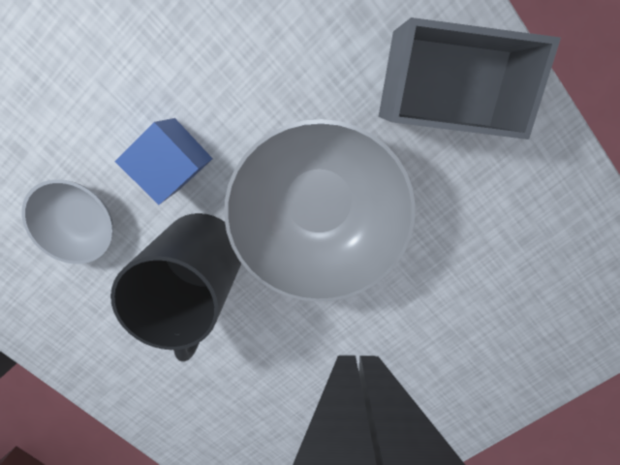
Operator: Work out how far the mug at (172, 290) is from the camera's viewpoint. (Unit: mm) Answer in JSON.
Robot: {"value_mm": 365}
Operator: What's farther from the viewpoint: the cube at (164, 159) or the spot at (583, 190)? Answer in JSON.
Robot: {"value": "spot at (583, 190)"}
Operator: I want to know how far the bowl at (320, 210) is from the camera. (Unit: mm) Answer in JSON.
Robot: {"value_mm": 360}
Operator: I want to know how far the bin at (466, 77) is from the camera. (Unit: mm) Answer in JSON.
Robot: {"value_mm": 318}
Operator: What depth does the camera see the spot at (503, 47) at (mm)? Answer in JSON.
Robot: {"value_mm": 295}
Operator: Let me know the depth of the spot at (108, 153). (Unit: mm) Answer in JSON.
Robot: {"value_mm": 348}
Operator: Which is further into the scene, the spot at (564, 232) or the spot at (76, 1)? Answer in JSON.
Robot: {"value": "spot at (564, 232)"}
